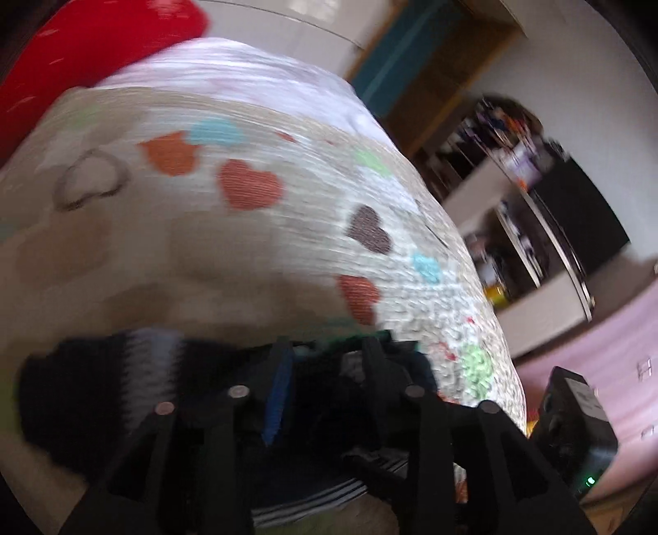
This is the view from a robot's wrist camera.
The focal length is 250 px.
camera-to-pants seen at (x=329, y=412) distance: 0.152m
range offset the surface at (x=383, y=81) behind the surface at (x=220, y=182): 2.055m
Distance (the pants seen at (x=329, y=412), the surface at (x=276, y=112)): 0.524m
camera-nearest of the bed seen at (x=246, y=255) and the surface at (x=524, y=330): the bed seen at (x=246, y=255)
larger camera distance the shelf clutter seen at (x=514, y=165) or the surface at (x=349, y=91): the shelf clutter seen at (x=514, y=165)
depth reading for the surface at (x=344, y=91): 0.818m
